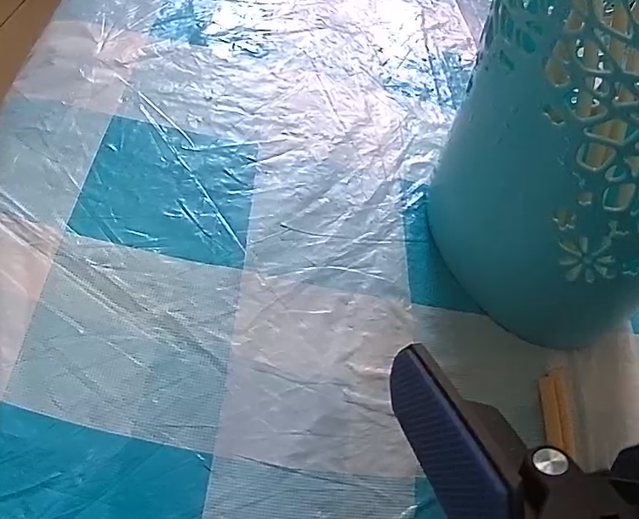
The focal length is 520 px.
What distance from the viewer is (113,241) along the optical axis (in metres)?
0.15

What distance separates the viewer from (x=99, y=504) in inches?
4.17

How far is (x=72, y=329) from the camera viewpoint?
0.421ft

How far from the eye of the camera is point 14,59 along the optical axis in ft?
2.54

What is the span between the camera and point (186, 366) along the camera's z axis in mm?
134

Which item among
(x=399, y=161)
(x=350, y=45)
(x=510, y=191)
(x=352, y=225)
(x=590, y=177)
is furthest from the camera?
(x=350, y=45)

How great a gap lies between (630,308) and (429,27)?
0.666ft

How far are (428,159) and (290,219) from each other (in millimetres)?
74

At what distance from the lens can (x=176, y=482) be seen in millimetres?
116

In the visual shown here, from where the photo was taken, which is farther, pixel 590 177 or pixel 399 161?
pixel 399 161

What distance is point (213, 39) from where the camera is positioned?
21.9cm

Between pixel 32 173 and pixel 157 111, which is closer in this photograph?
pixel 32 173

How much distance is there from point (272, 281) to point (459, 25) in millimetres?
231

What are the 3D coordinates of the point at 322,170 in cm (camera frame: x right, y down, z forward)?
(0.2, -3.2, 19.1)

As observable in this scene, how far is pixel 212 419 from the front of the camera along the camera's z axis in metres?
0.13

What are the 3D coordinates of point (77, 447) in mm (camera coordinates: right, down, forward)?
(-56, 48, 112)

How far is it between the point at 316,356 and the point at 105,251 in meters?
0.07

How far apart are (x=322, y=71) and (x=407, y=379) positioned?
0.16 m

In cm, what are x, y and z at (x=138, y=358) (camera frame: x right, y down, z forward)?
(-4.6, 2.7, 13.0)

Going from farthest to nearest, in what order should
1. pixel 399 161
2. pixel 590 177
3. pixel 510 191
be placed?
pixel 399 161, pixel 510 191, pixel 590 177

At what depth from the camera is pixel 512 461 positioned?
82 mm

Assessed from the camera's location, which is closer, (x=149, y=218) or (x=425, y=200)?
(x=149, y=218)

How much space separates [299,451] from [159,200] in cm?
8.9
